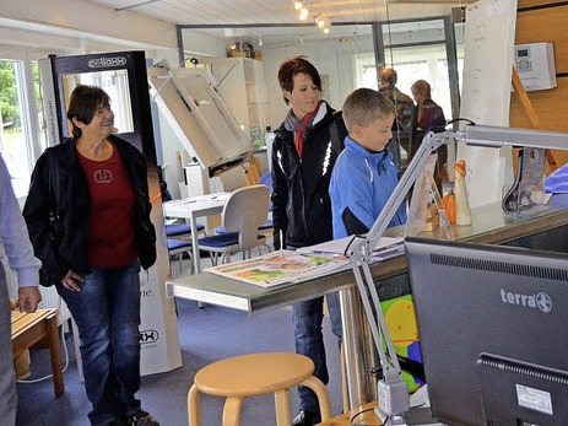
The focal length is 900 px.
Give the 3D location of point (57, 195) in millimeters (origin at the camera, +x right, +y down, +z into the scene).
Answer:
(-926, -70, 3661)

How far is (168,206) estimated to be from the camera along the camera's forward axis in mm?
6792

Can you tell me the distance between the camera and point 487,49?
4100 millimetres

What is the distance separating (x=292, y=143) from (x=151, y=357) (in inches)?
74.4

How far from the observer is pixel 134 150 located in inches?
153

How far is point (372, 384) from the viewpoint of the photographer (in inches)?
84.4

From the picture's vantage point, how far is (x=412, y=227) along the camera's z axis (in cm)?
224

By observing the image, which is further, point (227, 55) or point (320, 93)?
point (227, 55)

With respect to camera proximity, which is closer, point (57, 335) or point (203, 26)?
point (57, 335)

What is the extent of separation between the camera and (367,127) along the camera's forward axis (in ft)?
9.22

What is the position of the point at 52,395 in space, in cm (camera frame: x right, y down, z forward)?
(-119, 94, 462)

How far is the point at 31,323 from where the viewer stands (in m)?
4.61

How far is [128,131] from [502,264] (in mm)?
3561

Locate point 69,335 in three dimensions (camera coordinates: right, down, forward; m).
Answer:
(-1.42, 0.81, 5.94)

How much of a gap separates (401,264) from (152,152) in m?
2.78

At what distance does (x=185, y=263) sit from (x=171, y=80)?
9.70ft

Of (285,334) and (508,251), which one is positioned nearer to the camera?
(508,251)

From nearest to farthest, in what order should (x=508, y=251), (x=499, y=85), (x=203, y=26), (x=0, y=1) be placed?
(x=508, y=251)
(x=499, y=85)
(x=0, y=1)
(x=203, y=26)

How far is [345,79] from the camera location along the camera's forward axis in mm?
13495

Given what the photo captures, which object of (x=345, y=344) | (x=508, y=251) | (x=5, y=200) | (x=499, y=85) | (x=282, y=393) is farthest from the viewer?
(x=499, y=85)

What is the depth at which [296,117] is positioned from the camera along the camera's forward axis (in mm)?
3487

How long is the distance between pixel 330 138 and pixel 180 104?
2.76m

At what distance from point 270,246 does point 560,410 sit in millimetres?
6893
